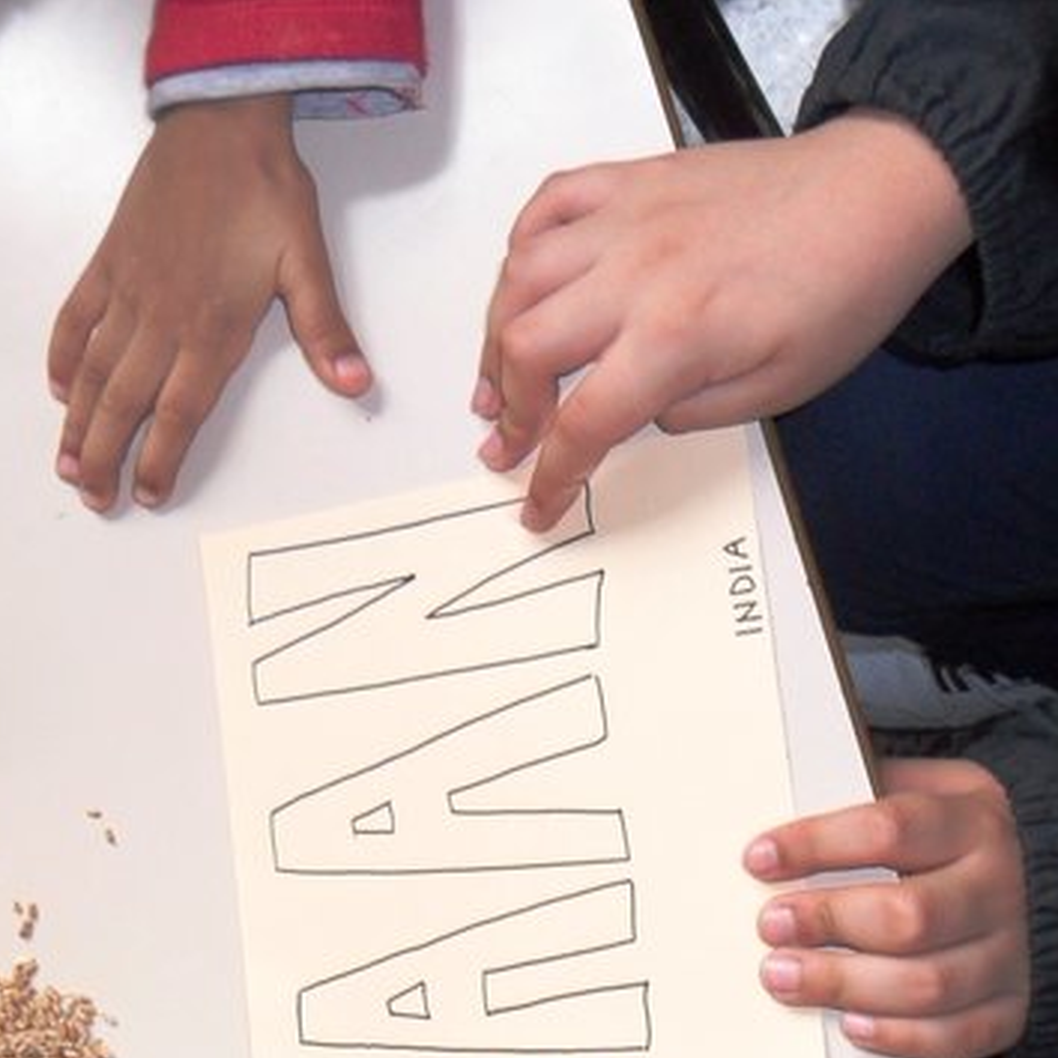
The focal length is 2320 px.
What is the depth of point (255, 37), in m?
0.613
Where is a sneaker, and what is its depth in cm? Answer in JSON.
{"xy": [925, 685], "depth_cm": 81.2}
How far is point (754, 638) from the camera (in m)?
0.563
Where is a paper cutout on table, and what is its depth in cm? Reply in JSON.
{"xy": [518, 880], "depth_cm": 57.3}
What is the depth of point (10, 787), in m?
0.612
